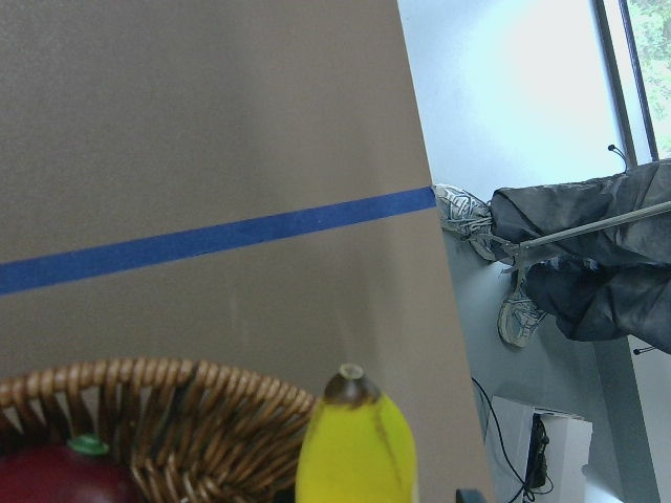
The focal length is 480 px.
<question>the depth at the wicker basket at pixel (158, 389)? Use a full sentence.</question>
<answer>The distance from the camera to the wicker basket at pixel (158, 389) is 5.6 in.</answer>
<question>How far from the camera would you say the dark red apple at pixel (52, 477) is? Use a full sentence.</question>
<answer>The dark red apple at pixel (52, 477) appears at a camera distance of 4.8 in.</answer>
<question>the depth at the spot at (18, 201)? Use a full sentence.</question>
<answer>The scene depth at the spot at (18, 201) is 6.4 in.</answer>
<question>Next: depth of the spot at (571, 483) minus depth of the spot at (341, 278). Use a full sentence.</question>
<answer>The spot at (571, 483) is farther from the camera than the spot at (341, 278) by 37.8 in.</answer>
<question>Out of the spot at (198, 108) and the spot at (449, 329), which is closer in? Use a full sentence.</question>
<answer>Between the spot at (198, 108) and the spot at (449, 329), the one that comes first in depth is the spot at (198, 108).</answer>
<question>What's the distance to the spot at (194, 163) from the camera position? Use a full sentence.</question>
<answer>Looking through the camera, the spot at (194, 163) is about 7.3 in away.</answer>
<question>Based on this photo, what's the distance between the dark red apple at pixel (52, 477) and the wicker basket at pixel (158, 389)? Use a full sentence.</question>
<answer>The 3D distance between the dark red apple at pixel (52, 477) and the wicker basket at pixel (158, 389) comes to 1.3 in.</answer>
